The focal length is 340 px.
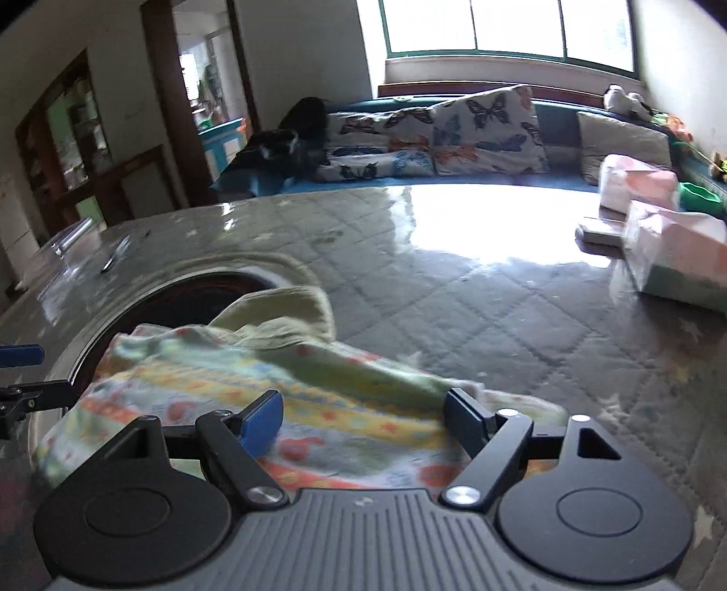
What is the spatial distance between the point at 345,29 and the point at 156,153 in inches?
69.25

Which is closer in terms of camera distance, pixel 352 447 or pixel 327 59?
pixel 352 447

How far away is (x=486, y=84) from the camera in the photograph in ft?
5.415

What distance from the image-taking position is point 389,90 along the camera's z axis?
1.806 m

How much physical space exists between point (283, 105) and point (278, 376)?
2154 millimetres

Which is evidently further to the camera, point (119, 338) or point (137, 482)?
point (119, 338)

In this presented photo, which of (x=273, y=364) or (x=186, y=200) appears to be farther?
(x=186, y=200)

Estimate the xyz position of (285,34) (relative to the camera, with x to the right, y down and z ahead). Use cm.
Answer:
(-47.6, -171.0, 148.2)

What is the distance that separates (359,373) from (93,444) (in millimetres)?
184

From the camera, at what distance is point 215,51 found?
115.27 inches

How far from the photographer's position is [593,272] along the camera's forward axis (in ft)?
0.802

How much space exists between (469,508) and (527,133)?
183.7cm

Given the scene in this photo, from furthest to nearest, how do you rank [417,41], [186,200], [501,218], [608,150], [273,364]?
[186,200]
[417,41]
[608,150]
[501,218]
[273,364]

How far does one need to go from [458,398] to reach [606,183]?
399mm

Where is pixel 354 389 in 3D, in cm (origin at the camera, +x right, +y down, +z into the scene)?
(-0.5, 3.8, 16.9)

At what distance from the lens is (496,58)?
5.788ft

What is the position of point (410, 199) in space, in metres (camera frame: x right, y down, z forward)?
(0.060, -0.148, 0.412)

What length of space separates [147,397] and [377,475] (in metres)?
0.149

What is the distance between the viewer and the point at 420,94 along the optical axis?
1.776 metres

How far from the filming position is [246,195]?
1.321 meters

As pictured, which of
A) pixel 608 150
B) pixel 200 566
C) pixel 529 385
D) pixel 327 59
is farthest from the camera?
pixel 327 59

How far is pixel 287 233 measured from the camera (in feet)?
1.246

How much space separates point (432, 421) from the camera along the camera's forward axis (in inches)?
5.87
